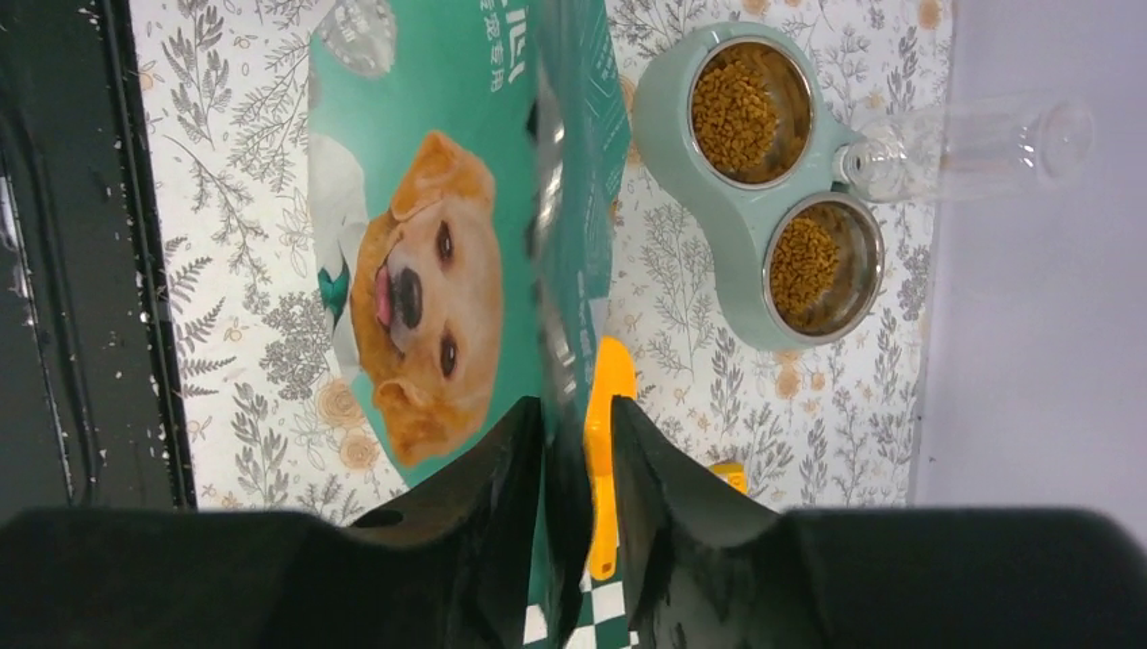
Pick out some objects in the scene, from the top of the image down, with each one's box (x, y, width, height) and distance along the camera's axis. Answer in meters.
1. green double pet bowl: [633, 23, 252, 327]; 0.482 m
2. brown pet kibble: [691, 43, 87, 131]; 0.488 m
3. clear plastic bottle: [835, 93, 259, 110]; 0.355 m
4. brown pet kibble: [770, 206, 71, 120]; 0.539 m

